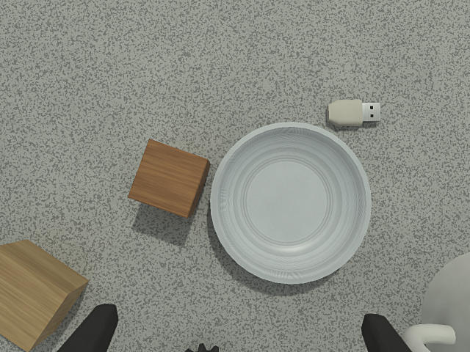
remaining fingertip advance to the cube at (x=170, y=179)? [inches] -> 3.6 in.
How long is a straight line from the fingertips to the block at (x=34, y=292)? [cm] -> 13.8 cm.
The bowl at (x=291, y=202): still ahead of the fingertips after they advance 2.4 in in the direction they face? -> Yep.
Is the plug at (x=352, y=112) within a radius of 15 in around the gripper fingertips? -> Yep.
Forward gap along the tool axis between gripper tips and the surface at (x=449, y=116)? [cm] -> 15.0 cm.
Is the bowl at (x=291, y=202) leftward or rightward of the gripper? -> Right.
